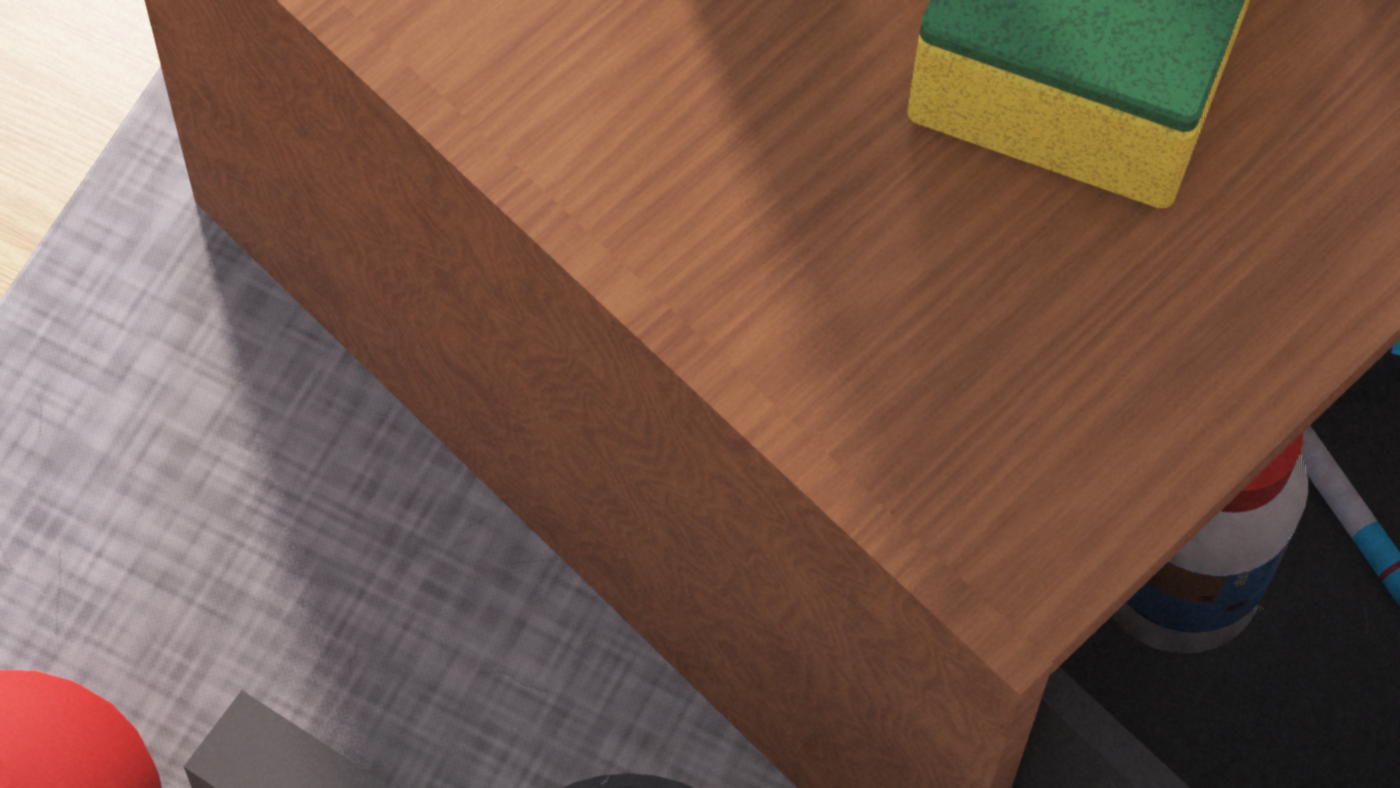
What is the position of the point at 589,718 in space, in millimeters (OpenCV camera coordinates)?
(-28, 82, 838)

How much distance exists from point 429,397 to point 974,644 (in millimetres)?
229

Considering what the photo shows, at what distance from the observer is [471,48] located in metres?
0.72

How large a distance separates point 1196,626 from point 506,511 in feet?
0.59

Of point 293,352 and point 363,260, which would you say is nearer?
point 363,260

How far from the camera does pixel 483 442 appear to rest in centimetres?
83.8

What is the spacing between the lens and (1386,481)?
2.808ft

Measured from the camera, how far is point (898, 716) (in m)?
0.73

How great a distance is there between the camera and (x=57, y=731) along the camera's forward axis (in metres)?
0.77

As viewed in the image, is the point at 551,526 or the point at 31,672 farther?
the point at 551,526

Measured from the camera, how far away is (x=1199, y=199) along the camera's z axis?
0.71 meters

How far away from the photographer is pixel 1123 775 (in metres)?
0.70

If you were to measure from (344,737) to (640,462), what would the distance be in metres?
0.14

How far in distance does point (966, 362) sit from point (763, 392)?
43 mm

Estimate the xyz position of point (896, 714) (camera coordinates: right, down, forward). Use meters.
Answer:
(0.043, 0.071, 0.729)

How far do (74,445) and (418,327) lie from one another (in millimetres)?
113

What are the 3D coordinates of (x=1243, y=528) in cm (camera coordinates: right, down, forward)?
(12.7, 3.1, 77.2)

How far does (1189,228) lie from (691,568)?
14.8cm

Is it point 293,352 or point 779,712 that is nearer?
point 779,712

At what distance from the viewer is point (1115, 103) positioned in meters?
0.68

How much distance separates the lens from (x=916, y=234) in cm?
70.3
